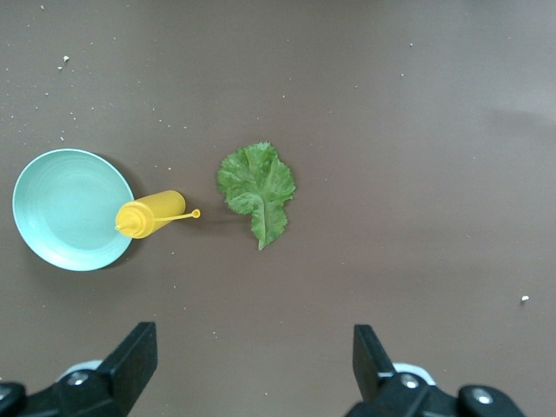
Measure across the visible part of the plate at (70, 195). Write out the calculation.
Real size ~ 19.5 cm
Edges: (68, 268), (76, 149)
Size in the image = sqrt((76 - 68)**2 + (268 - 149)**2) = 119 px
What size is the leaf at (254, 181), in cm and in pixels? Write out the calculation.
Real size ~ 14.3 cm
Edges: (234, 152), (285, 225)
Size in the image = sqrt((285 - 234)**2 + (225 - 152)**2) = 89 px
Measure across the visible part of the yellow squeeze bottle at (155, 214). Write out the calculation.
Real size ~ 4.7 cm
Edges: (148, 195), (160, 227)
Size in the image = sqrt((160 - 148)**2 + (227 - 195)**2) = 34 px
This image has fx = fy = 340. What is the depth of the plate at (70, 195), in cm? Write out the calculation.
Depth = focal length * real size / size in the image = 340 * 19.5 / 119 = 55.7 cm
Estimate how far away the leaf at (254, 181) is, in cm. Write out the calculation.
Depth = focal length * real size / size in the image = 340 * 14.3 / 89 = 54.6 cm
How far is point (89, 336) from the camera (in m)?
0.595
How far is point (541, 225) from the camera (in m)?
0.555
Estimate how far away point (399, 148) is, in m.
0.535
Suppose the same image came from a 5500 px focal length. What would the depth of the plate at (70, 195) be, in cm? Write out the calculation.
Depth = focal length * real size / size in the image = 5500 * 19.5 / 119 = 901.3 cm
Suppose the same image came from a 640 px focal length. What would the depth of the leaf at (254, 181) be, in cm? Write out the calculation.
Depth = focal length * real size / size in the image = 640 * 14.3 / 89 = 102.8 cm
